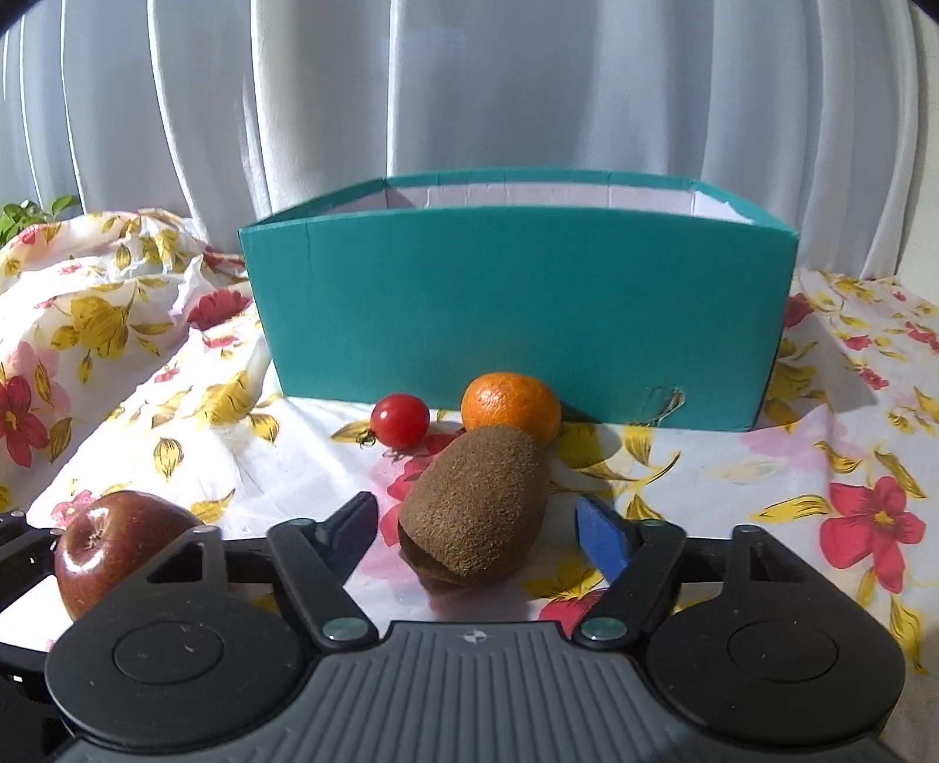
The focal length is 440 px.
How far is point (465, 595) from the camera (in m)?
0.143
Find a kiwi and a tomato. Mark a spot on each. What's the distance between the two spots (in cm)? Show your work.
Kiwi: pixel (470, 515), depth ≈ 13.1 cm
Tomato: pixel (399, 422), depth ≈ 20.3 cm
Gap in the image plane ≈ 4.2 cm
Depth gap = 20.3 − 13.1 = 7.2 cm
Total distance = √(gap in the image plane² + depth gap²) = √(4.2² + 7.2²) = 8.3 cm
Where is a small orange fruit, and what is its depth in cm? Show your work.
Location: (520, 401)
Edges: (463, 395), (560, 417)
Size in pixels = √((560 − 463)² + (417 − 395)²) = 99 px
Physical size ≈ 4.4 cm
Depth = focal length × physical size ÷ size in pixels = 440 × 4.4 ÷ 99 = 19.6 cm
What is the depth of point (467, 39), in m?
0.330
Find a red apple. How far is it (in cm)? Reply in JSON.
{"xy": [125, 528], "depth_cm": 10.0}
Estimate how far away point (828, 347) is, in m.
0.268
